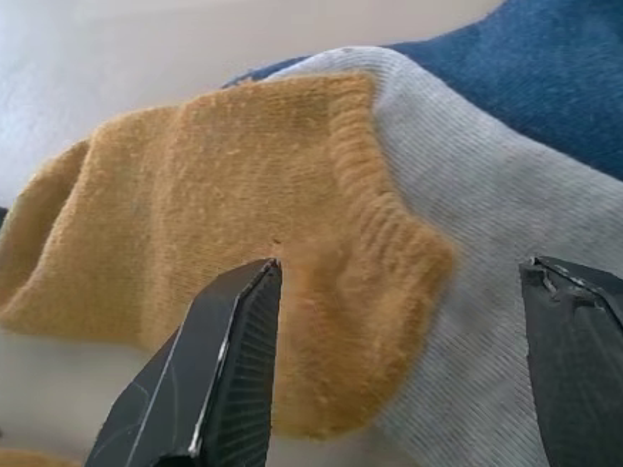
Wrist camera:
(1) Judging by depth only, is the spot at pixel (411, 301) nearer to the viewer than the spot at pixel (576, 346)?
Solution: No
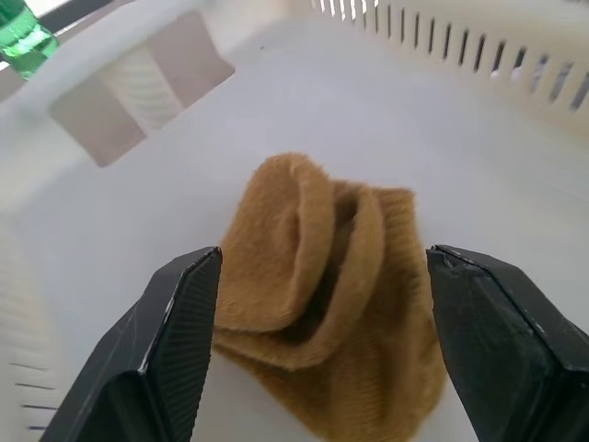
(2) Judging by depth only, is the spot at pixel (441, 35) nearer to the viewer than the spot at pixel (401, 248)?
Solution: No
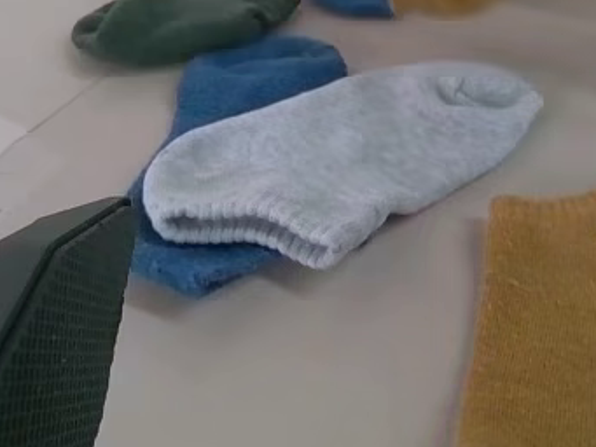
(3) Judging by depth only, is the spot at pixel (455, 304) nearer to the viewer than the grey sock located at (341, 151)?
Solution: Yes
